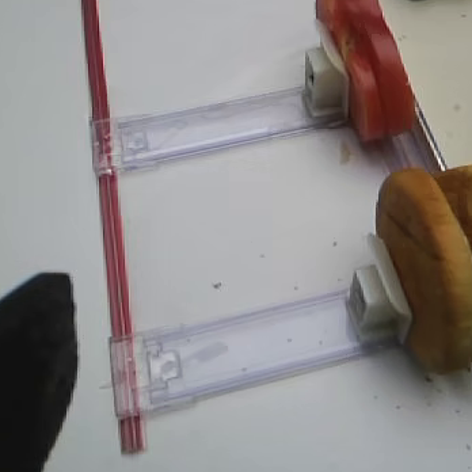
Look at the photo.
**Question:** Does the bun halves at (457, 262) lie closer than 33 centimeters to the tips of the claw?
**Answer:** yep

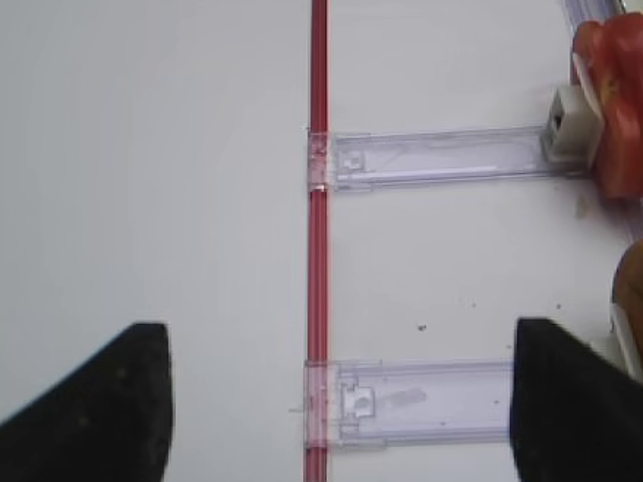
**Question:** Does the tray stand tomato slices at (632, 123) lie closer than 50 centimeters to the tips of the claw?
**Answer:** yep

